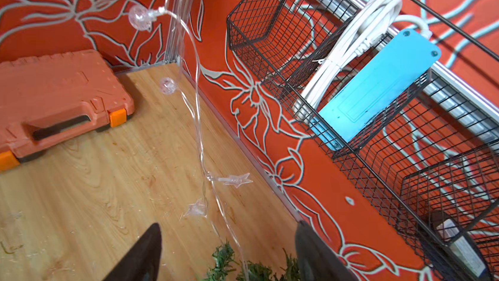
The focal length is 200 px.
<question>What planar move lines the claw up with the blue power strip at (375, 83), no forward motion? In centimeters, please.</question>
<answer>right by 17.9 cm, up by 1.4 cm</answer>
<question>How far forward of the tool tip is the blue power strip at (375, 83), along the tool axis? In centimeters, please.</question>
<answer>approximately 17.8 cm</answer>
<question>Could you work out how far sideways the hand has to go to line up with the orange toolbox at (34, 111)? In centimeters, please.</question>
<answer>left by 35.8 cm</answer>
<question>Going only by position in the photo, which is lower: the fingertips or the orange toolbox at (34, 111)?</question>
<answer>the fingertips</answer>
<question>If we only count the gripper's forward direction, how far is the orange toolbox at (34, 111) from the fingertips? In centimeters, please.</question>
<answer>approximately 26.4 cm</answer>
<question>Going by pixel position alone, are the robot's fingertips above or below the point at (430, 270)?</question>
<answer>above</answer>
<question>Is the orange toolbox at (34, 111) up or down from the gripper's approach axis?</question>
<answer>down</answer>
